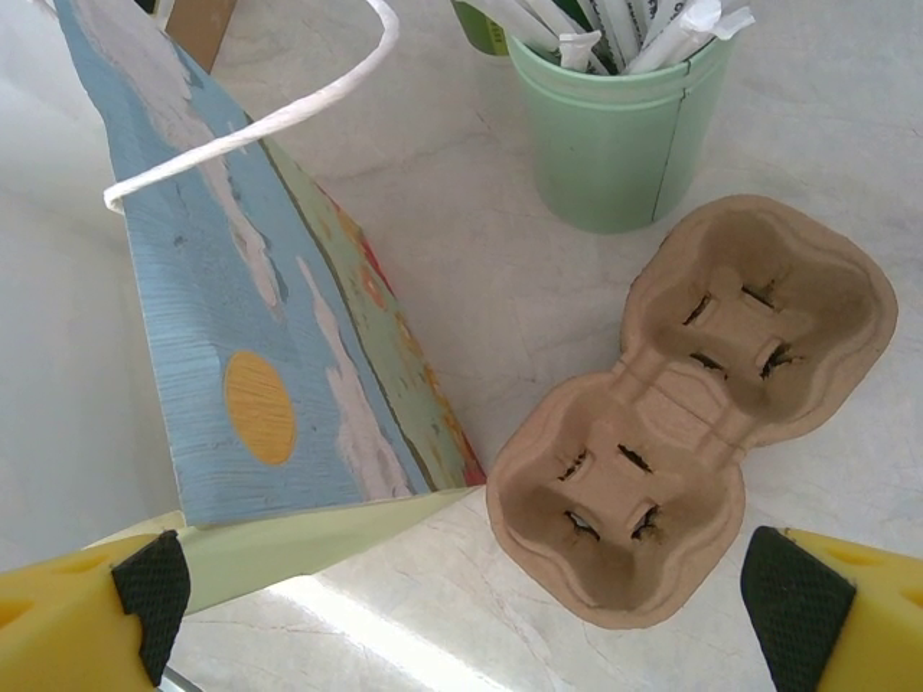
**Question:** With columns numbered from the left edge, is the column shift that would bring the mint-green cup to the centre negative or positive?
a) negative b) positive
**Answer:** a) negative

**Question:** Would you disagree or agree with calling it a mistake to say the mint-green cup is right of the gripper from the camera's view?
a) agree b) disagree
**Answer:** b) disagree

